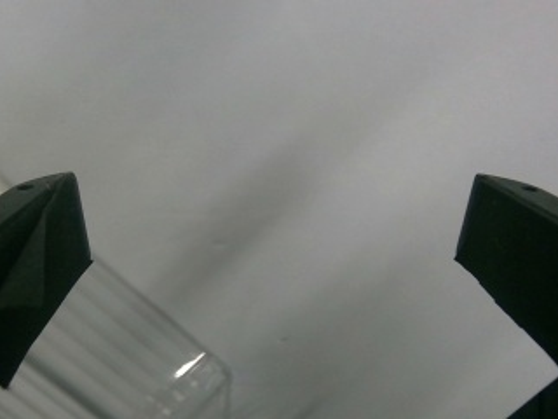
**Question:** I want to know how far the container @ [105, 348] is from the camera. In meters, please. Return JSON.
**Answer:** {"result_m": 0.174}

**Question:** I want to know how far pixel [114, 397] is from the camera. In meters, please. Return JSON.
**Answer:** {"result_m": 0.178}

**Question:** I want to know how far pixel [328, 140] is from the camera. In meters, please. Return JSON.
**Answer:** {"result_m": 0.169}

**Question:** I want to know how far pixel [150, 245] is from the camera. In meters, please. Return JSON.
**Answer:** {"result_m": 0.169}

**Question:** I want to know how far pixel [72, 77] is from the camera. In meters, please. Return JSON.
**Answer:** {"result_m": 0.154}

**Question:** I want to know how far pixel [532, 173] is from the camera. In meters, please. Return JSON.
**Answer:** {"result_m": 0.180}

